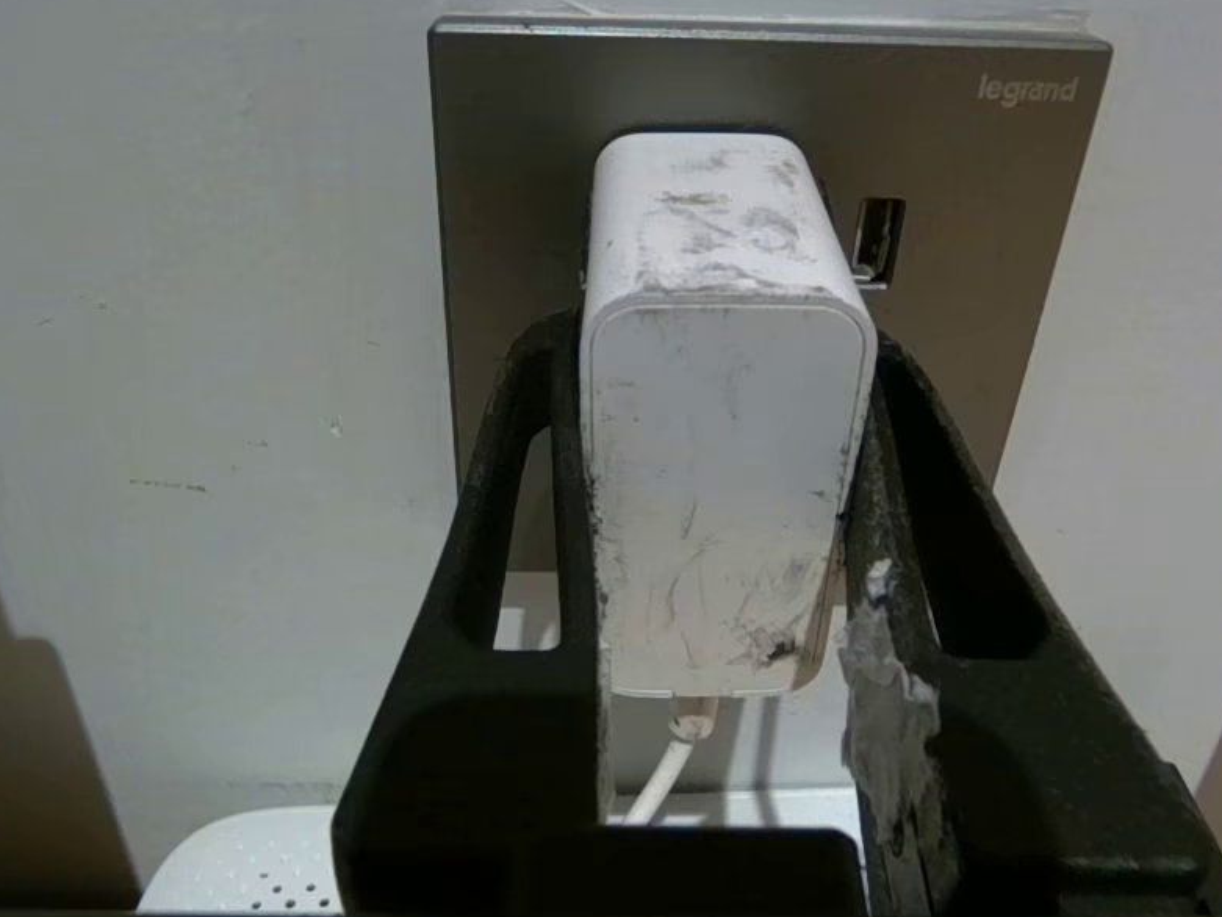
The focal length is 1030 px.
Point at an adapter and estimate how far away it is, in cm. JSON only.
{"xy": [726, 442], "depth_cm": 10.7}
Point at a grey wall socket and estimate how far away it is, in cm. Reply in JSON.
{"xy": [765, 111], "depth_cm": 13.3}
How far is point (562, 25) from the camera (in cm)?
12.8
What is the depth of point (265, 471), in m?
0.168
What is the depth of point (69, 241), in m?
0.148
